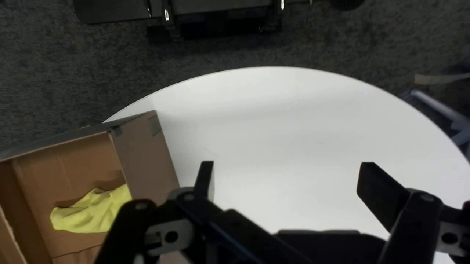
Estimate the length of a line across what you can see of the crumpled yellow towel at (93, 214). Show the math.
Physical size ≈ 9.7 cm
Endpoints: (84, 195), (102, 232)
Size in pixels = sqrt((102 - 84)^2 + (232 - 195)^2) = 41 px
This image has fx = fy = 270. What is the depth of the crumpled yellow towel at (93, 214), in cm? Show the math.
Depth = focal length * physical size / size in pixels = 270 * 9.7 / 41 = 63.9 cm
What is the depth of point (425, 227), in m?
0.09
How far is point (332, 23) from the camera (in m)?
1.38
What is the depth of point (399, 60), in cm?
140.1
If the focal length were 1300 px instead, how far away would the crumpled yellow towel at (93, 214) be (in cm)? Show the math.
Depth = focal length * physical size / size in pixels = 1300 * 9.7 / 41 = 307.6 cm
